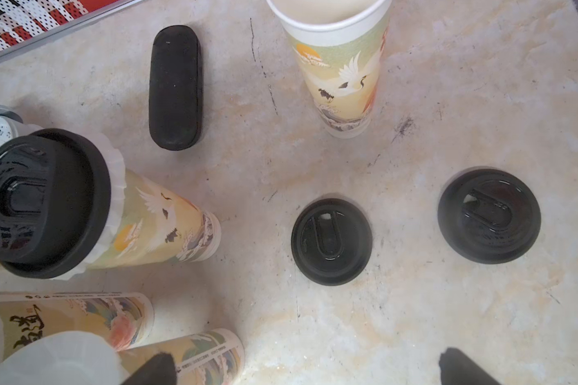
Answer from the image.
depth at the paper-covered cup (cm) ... 14.9
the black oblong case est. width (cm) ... 6.6
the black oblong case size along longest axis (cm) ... 16.3
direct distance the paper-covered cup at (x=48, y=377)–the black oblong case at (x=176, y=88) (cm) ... 31.0
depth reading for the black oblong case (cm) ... 34.9
